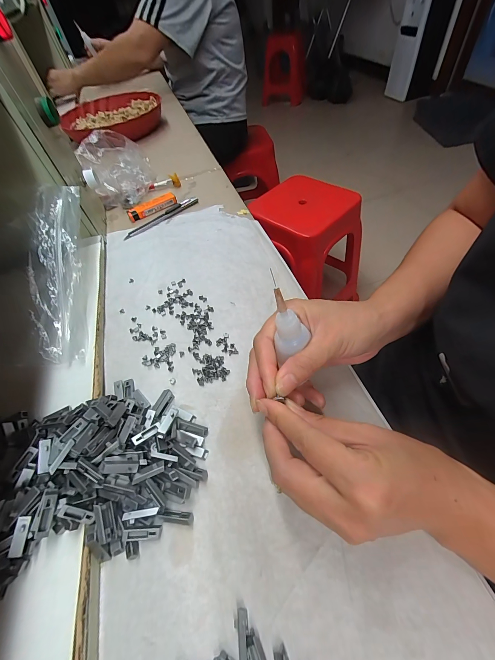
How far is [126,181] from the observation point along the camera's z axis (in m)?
0.46

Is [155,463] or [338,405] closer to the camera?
[155,463]

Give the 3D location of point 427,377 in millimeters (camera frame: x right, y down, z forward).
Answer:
(169, 45, 259)

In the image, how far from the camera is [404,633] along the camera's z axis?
15.2cm

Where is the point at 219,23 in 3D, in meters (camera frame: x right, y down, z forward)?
(-0.082, -0.892, 0.806)

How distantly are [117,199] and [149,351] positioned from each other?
31.8cm

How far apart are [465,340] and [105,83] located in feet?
3.74

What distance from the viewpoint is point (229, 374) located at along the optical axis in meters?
0.26

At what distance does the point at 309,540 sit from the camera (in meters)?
0.18

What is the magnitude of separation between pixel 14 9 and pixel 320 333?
1.04 metres

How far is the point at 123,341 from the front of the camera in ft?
0.98

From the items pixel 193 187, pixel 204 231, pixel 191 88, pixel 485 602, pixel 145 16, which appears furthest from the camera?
pixel 191 88

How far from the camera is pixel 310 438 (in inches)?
6.01

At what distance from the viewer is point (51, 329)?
0.27 m

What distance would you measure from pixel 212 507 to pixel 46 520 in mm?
107

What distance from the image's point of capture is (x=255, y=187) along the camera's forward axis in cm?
158.7

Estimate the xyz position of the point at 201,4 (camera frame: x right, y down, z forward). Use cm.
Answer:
(-12.0, -85.1, 72.3)

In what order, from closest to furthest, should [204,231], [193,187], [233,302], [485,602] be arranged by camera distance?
[485,602] → [233,302] → [204,231] → [193,187]

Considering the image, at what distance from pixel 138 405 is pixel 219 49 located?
1.11 m

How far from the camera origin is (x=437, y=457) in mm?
158

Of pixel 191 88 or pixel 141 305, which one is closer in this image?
pixel 141 305

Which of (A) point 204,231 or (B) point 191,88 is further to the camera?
(B) point 191,88
